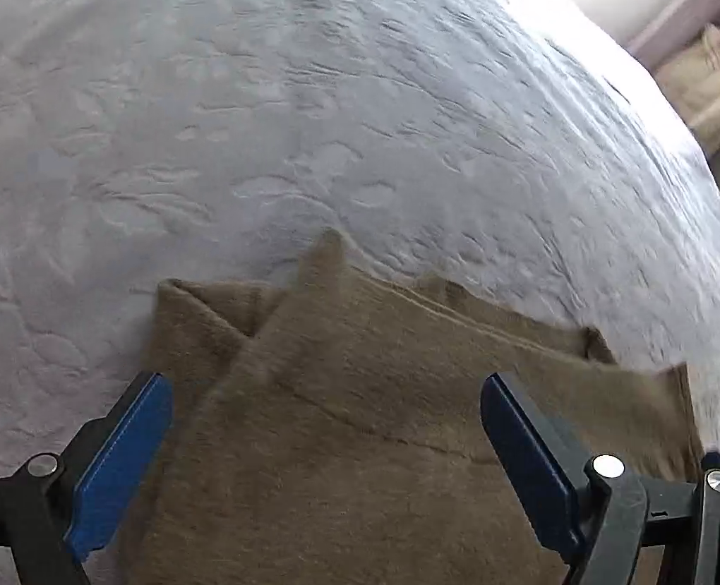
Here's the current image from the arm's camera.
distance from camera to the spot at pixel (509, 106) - 39.2 cm
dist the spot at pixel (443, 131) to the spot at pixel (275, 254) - 18.3 cm
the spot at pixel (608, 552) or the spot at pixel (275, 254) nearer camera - the spot at pixel (608, 552)
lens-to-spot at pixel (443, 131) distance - 31.4 cm
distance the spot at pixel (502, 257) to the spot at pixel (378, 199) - 9.1 cm
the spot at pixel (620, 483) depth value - 6.8 cm
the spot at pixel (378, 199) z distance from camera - 25.1 cm
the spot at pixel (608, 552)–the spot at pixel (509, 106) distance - 42.1 cm
